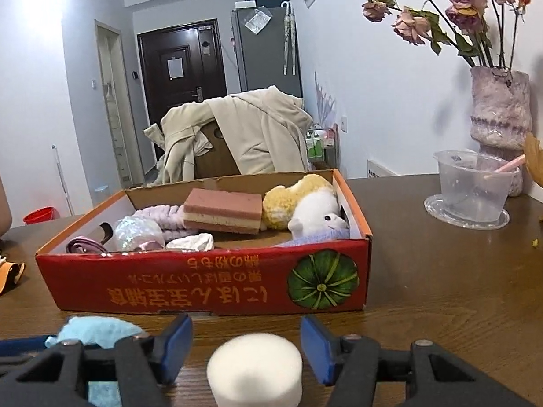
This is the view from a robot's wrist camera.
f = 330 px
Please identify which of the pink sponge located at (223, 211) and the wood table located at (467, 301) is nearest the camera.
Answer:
The wood table
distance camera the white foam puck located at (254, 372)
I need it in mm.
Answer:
187 millimetres
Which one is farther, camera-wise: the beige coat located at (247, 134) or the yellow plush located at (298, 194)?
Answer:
The beige coat
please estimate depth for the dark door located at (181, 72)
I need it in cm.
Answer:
412.7 centimetres
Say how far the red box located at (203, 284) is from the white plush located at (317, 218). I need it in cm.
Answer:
15.2 centimetres
